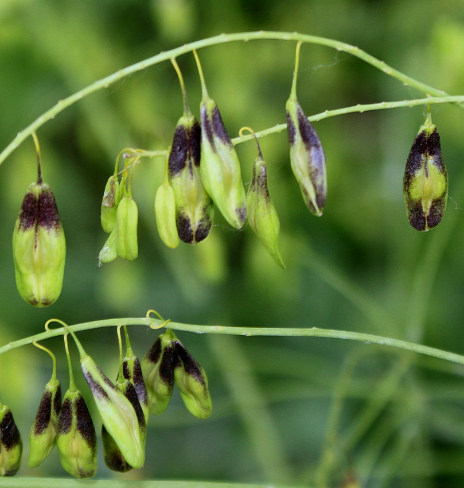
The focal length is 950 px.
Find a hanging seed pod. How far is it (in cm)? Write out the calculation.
Location: (188, 178)
Opposite edges: (172, 59), (195, 243)
Apparent size = sqrt((195 - 172)^2 + (243 - 59)^2) = 185 px
Physical size: about 2.2 cm
Distance from the camera = focal length * physical size / apparent size = 950 * 2.2 / 185 = 11.3 cm
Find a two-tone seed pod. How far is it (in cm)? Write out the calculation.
Location: (219, 161)
Opposite edges: (195, 53), (234, 227)
Apparent size = sqrt((234 - 195)^2 + (227 - 53)^2) = 178 px
Physical size: about 2.1 cm
Distance from the camera = focal length * physical size / apparent size = 950 * 2.1 / 178 = 11.2 cm
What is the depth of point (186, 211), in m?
0.116
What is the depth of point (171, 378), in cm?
12.3
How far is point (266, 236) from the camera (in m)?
0.117
